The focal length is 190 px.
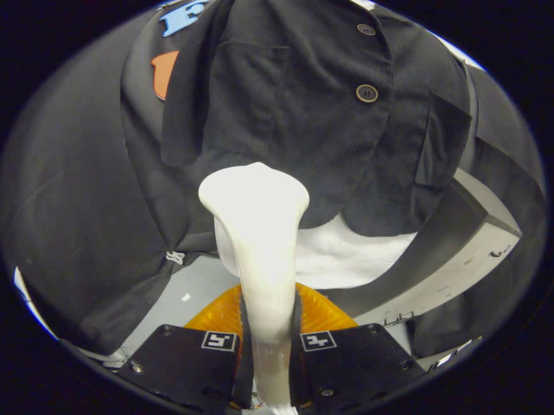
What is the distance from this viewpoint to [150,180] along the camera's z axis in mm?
714

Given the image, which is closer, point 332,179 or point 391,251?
point 332,179

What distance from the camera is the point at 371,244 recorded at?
9.98 inches

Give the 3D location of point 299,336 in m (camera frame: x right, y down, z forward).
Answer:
(0.011, 0.068, 0.064)

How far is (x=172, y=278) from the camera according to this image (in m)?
1.026

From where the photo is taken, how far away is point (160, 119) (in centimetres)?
54.9

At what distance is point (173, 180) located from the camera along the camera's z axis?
770mm

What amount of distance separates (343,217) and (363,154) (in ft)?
0.329

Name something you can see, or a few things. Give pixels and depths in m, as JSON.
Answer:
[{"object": "dark buttoned jacket", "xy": [303, 115], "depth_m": 0.164}, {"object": "white garment steamer", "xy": [258, 230], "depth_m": 0.119}]

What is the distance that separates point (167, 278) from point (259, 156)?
1.240 m

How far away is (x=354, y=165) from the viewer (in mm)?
182

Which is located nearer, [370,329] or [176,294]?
[370,329]

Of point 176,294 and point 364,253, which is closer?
point 364,253

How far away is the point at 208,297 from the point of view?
3.236 feet

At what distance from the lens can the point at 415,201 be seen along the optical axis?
199mm

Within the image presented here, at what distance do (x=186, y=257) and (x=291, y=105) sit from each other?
127.6 centimetres

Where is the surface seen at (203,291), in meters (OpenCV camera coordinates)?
(-0.469, 0.616, 1.008)

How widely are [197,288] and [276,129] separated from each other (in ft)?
3.939
